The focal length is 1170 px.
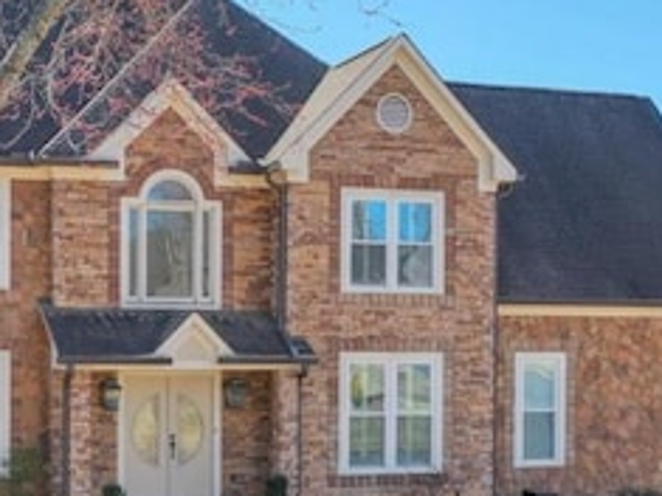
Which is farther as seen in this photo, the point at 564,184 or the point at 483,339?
the point at 564,184

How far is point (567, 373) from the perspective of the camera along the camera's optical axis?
20.1 meters

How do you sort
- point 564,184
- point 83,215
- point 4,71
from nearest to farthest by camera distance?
point 4,71, point 83,215, point 564,184

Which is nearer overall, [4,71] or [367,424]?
[4,71]

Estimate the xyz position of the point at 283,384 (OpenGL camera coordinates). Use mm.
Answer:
(-725, -2063, -17570)

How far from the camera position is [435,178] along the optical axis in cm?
1874

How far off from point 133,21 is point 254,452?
749 centimetres

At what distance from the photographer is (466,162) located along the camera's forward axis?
18909 mm

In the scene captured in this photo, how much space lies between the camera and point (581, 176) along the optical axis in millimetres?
22717

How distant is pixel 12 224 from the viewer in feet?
56.8

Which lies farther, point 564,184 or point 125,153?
point 564,184

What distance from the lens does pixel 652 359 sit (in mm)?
20806

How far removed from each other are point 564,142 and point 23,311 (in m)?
11.3

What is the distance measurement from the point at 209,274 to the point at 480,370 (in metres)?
4.61

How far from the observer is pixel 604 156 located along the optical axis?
76.8 ft

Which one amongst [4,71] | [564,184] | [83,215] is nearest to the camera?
[4,71]

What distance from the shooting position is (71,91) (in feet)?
63.6

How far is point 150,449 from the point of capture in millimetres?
17663

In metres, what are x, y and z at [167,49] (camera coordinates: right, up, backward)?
(-1.69, 2.03, -12.28)

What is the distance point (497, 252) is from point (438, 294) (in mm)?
1710

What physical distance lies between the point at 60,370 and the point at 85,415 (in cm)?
77

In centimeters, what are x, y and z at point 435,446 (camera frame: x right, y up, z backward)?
(166, -317, -1862)

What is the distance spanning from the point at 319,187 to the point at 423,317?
2645 mm
